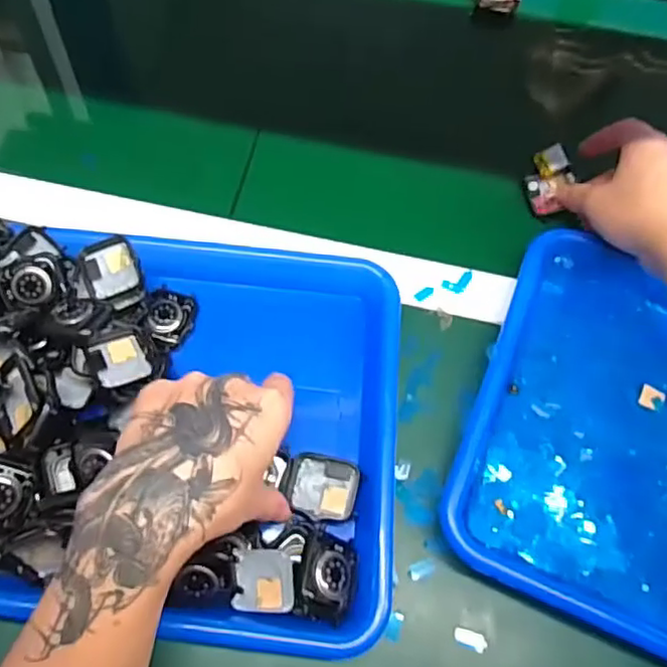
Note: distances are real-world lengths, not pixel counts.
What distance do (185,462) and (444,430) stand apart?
201mm

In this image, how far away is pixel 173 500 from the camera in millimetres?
266

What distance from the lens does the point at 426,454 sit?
41.6cm

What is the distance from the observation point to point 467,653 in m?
0.370

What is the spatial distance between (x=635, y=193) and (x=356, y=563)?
286mm

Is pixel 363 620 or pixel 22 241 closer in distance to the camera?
pixel 363 620

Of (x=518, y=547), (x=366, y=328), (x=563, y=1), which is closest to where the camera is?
(x=518, y=547)

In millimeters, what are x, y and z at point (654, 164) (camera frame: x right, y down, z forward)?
(203, -109, 417)

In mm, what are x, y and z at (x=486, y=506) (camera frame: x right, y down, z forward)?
(91, 106, 395)

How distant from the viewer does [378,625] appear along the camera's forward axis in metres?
0.348

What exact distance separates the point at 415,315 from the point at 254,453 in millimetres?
191

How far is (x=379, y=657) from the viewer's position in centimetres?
36.3

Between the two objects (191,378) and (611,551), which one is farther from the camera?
(611,551)

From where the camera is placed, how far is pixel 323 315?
0.450 metres

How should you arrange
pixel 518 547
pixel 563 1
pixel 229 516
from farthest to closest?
pixel 563 1, pixel 518 547, pixel 229 516

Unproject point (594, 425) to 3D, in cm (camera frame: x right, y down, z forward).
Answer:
(16.8, 6.0, 42.7)

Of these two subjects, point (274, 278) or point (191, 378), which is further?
point (274, 278)

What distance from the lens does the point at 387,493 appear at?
1.234 ft

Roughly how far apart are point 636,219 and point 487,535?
216 mm

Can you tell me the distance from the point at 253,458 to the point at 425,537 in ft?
0.474

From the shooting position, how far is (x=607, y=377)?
1.456 feet

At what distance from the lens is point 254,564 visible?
35.8 centimetres

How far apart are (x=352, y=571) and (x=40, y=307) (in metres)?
0.255
